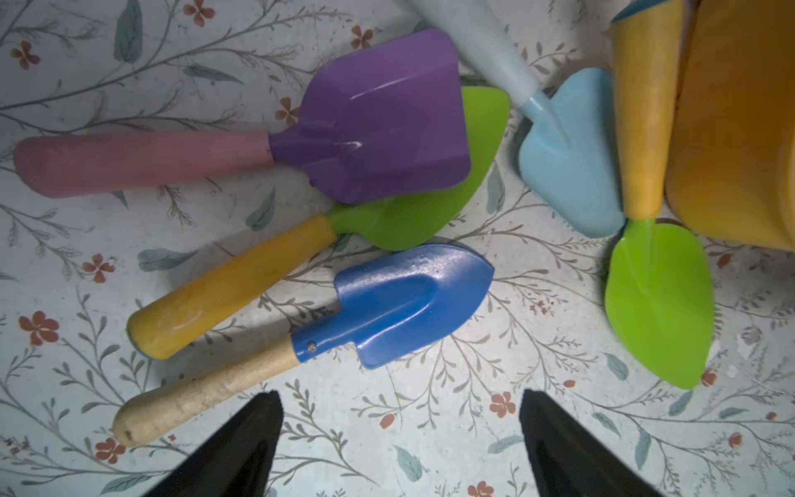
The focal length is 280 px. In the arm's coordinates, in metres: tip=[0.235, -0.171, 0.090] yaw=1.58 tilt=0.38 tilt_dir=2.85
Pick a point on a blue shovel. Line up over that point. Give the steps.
Blue shovel: at (410, 295)
Spot straight below the gripper: (382, 327)
Gap right in the image ≈ 0.016 m
Gap up in the image ≈ 0.017 m
Image right, in the arm's axes = (cos(yaw), sin(yaw)) = (cos(1.58), sin(1.58)) = (-0.009, 1.000)
Image up, in the arm's axes = (-sin(yaw), cos(yaw)) = (-1.000, -0.009)
Move = gap right · image right + gap up · image up = 0.016 · (-0.009, 1.000) + 0.017 · (-1.000, -0.009) = (-0.017, 0.016) m
Target = tip + move = (0.235, -0.171) + (-0.017, 0.016) = (0.218, -0.155) m
Distance to move = √((-0.017)² + 0.016²) = 0.023 m
Lined up before the move (within 0.02 m)? 0.023 ≥ 0.02, so no
